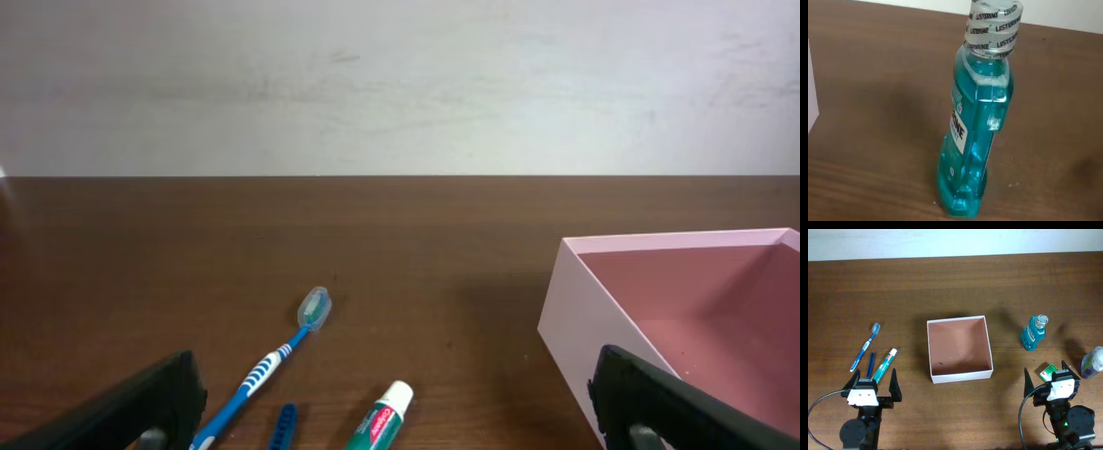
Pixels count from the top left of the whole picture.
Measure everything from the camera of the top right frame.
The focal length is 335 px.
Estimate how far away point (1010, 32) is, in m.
0.196
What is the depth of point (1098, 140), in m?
0.370
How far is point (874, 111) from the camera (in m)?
0.378
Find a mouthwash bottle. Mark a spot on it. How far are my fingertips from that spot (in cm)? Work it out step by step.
Where the fingertips would meet: pixel (932, 198), depth: about 9.5 cm
Mouthwash bottle: pixel (975, 114), depth: about 21.1 cm
Forward = object depth - fingertip depth = 21.1 - 9.5 = 11.6 cm
Right of the fingertips: about 2.7 cm
Down from the fingertips: about -1.1 cm
Distance = sqrt(forward^2 + right^2 + down^2) = sqrt(11.6^2 + 2.7^2 + (-1.1)^2) = 12.0 cm
